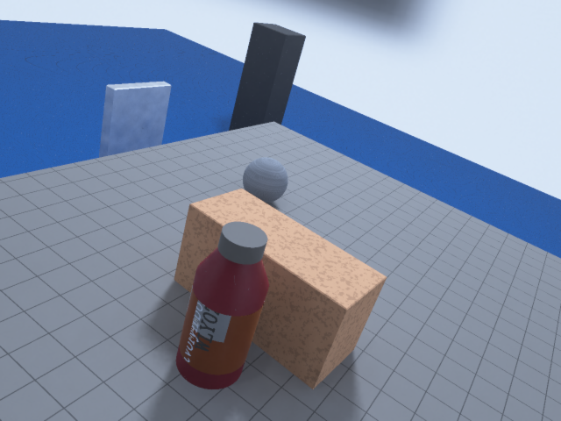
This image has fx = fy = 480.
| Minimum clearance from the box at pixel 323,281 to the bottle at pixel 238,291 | 0.7 inches |
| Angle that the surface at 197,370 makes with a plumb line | 1 degree |
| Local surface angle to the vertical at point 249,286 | 28 degrees |
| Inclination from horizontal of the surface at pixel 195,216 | 90 degrees |
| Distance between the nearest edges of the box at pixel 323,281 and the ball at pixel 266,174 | 4.8 inches |
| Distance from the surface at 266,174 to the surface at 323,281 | 9.9 inches |
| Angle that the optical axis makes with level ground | 27 degrees |
